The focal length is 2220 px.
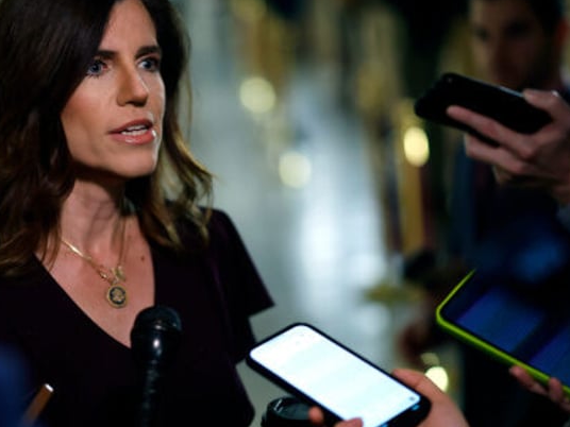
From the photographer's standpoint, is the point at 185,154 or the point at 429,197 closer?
the point at 185,154

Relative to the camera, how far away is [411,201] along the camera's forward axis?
28.9ft

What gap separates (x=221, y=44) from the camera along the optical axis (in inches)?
1072

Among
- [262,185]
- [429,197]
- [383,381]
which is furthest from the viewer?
[262,185]

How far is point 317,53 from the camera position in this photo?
23855 mm

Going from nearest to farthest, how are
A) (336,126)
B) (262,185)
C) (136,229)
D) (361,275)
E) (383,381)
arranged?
(383,381)
(136,229)
(361,275)
(262,185)
(336,126)

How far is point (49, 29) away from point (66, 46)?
0.11 ft

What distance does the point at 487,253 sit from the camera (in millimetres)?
3070

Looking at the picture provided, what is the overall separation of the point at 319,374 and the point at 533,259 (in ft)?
0.98

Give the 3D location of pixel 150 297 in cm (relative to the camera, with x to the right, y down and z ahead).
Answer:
(-19, 12, 320)

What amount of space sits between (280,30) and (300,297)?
7.48 metres

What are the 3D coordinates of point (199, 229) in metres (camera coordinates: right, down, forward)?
(-0.13, 0.03, 3.42)

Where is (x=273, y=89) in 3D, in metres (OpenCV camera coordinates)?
(-0.08, -0.88, 15.79)

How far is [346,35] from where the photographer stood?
18.2 metres

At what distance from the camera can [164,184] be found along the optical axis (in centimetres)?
359

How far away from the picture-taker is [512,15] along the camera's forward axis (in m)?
5.33

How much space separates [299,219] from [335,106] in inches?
278

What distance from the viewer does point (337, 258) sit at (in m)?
11.0

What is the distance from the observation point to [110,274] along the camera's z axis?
3.18 metres

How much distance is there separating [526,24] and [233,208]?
753 centimetres

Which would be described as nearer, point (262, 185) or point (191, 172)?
point (191, 172)

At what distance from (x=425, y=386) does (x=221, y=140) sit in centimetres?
1387

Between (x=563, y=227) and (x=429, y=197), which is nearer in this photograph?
(x=563, y=227)
